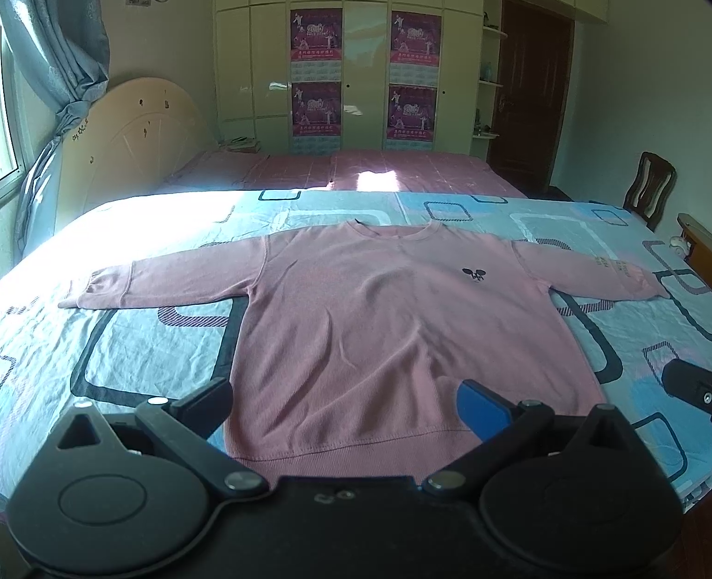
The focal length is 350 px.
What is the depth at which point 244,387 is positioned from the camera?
372mm

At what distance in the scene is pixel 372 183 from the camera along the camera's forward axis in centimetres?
153.5

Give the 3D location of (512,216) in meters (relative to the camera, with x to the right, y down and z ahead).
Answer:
(0.397, -0.185, 0.798)

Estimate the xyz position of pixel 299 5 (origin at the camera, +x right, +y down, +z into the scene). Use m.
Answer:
(-0.397, -2.114, 1.896)

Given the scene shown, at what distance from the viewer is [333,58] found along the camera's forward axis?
2.186m

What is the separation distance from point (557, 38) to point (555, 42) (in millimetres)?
58

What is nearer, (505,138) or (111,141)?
(111,141)

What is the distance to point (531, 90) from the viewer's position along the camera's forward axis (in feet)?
8.890

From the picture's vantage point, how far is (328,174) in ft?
5.988

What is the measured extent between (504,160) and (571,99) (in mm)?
1100

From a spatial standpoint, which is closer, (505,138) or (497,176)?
(497,176)

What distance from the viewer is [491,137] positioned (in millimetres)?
2780

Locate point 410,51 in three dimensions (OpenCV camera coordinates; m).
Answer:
(0.428, -1.822, 2.168)

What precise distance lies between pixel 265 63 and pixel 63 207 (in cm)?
199.1

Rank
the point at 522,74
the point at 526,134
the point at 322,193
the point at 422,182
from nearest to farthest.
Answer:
1. the point at 322,193
2. the point at 422,182
3. the point at 522,74
4. the point at 526,134

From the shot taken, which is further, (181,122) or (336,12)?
(336,12)

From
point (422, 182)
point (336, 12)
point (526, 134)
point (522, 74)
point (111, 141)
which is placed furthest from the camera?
point (526, 134)

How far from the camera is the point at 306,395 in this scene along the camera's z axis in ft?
1.221

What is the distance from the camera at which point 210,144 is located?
7.284 feet

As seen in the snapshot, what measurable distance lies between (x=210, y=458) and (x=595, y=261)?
32.11 inches

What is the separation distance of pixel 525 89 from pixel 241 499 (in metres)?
3.763

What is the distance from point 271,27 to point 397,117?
1236 millimetres

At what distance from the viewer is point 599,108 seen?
234.2 centimetres
